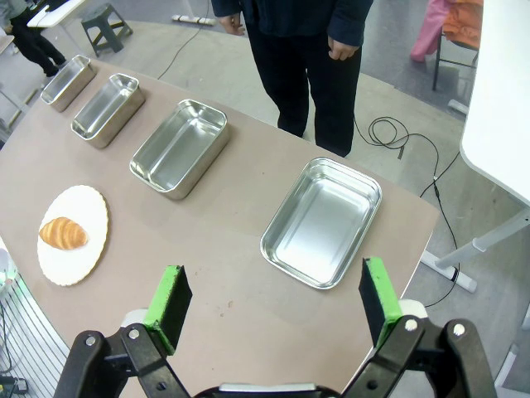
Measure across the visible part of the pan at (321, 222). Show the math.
Physical size ≈ 13.5 cm
Opposite edges: (283, 201), (360, 243)
Size in the image = √((360 - 283)² + (243 - 201)²) = 88 px
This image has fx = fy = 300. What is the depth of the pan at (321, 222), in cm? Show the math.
Distance = focal length × physical size / size in the image = 300 × 13.5 / 88 = 46.0 cm
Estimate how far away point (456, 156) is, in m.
1.39
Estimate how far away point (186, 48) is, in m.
2.08
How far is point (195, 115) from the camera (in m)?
0.57
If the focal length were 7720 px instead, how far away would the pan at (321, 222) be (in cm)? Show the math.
Distance = focal length × physical size / size in the image = 7720 × 13.5 / 88 = 1184.3 cm
